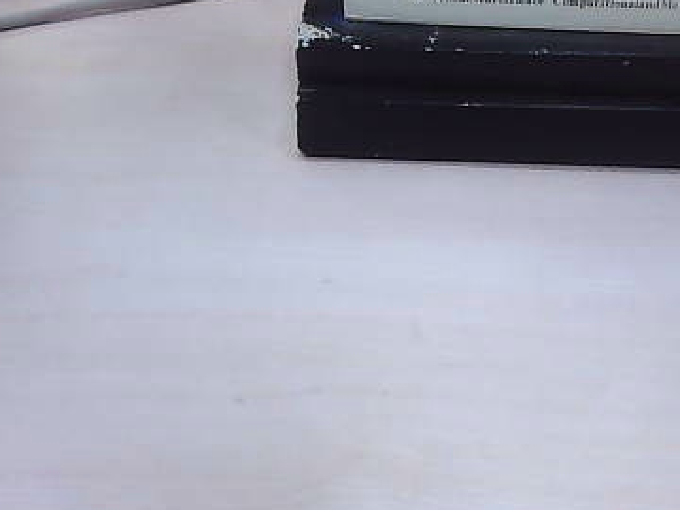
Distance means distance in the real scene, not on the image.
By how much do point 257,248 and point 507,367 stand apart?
110mm

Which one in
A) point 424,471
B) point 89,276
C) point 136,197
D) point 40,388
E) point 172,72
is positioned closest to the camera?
point 424,471

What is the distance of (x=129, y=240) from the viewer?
0.339 m

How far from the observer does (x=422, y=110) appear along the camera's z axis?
14.33 inches

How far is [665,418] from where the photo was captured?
25.8cm

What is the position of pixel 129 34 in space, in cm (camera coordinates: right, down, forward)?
(-11.4, -12.1, 48.9)

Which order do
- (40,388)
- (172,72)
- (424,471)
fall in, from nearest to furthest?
(424,471) → (40,388) → (172,72)

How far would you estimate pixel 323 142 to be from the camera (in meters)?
0.378

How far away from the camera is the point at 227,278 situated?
320 millimetres

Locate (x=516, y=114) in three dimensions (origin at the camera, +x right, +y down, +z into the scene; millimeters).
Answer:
(75, -60, 361)

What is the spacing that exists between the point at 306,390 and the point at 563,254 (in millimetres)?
117

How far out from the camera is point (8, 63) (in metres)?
0.463

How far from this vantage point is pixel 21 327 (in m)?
0.303

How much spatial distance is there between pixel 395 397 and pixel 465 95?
15.1 centimetres

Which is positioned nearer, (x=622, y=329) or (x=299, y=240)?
(x=622, y=329)

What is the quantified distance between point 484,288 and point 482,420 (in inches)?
2.50

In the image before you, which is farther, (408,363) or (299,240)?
(299,240)

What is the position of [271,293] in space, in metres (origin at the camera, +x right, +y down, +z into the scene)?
(-0.024, 0.014, 0.312)

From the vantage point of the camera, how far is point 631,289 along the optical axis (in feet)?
1.005

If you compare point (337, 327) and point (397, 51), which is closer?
point (337, 327)

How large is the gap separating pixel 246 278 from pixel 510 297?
9.7 cm

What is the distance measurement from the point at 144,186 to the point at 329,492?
176 mm

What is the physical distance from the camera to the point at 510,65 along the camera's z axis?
35.5 centimetres
